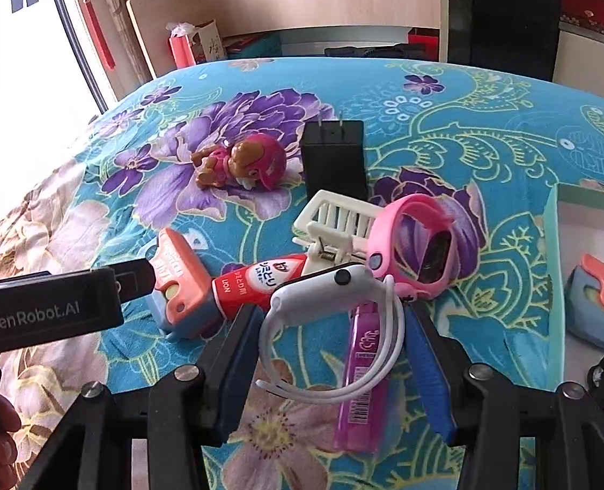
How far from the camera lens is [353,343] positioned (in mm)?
147

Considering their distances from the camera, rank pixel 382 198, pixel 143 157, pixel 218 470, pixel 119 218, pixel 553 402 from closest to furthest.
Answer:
pixel 553 402, pixel 218 470, pixel 382 198, pixel 119 218, pixel 143 157

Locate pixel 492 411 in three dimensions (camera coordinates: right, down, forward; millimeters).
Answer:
(41, 38, 58)

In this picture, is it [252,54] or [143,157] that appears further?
[252,54]

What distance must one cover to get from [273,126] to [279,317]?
0.229 meters

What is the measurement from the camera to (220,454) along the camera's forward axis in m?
0.128

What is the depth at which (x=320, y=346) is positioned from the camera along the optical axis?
0.157 meters

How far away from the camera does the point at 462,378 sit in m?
0.071

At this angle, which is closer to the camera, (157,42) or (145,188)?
(145,188)

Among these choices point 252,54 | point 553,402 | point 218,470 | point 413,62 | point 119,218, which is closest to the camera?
point 553,402

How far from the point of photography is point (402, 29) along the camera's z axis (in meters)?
1.208

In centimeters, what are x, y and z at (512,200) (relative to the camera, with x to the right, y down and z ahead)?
(14.3, -2.9, 19.0)

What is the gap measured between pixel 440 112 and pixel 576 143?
13.5 centimetres

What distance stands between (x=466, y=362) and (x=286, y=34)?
1833 mm

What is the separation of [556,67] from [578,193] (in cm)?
117.8

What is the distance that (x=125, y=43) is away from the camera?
3.721 feet

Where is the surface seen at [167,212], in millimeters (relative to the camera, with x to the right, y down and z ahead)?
(-107, -25, 245)

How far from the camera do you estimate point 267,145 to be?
8.69 inches

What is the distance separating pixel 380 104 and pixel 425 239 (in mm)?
160

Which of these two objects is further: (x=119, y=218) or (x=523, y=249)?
(x=119, y=218)

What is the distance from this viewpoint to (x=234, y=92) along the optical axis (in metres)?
0.369

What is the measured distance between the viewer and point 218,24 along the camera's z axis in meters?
1.400

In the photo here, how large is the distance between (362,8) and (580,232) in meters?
1.382
